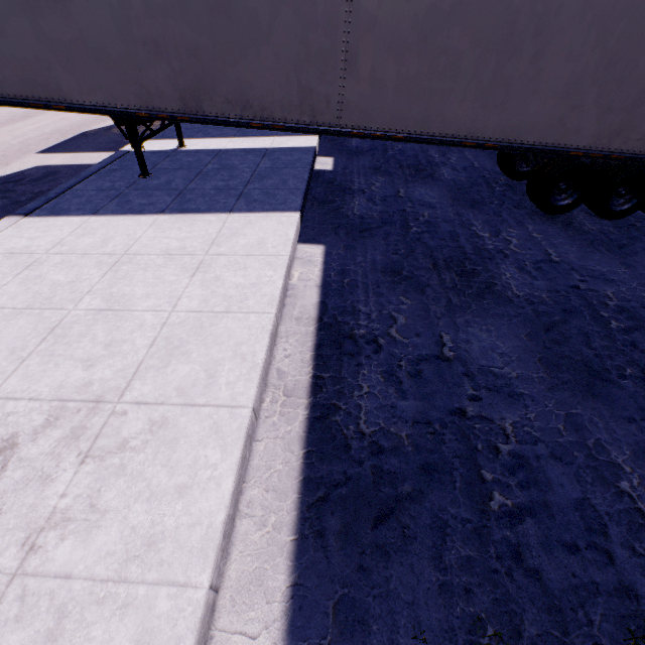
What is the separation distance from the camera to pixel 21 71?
5.87 metres

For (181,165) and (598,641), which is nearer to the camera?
(598,641)

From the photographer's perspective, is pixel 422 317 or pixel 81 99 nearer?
pixel 422 317

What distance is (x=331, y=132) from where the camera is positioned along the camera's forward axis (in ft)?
20.5

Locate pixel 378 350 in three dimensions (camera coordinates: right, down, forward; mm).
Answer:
(709, 351, 4090)

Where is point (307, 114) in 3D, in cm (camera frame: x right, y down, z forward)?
(-28, -392, 607)

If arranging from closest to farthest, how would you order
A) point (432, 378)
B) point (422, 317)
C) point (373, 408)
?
point (373, 408), point (432, 378), point (422, 317)

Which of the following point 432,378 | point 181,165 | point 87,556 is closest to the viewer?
point 87,556

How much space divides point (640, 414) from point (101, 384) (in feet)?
18.6

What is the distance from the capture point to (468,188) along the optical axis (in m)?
8.16

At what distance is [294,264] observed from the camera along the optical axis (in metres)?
5.40

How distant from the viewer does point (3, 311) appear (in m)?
3.93

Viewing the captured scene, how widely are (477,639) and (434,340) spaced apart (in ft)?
9.36

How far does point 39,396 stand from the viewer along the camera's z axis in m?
3.01

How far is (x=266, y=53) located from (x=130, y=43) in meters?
2.33

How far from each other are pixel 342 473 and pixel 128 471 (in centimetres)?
176

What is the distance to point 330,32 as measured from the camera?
17.3ft

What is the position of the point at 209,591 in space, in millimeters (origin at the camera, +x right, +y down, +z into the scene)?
(-695, 1647, 1978)

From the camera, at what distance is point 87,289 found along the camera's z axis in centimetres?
421

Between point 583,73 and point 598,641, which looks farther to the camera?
point 583,73

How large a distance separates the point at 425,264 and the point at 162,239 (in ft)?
14.3

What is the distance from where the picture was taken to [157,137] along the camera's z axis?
9.66 m

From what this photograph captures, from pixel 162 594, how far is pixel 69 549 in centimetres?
74
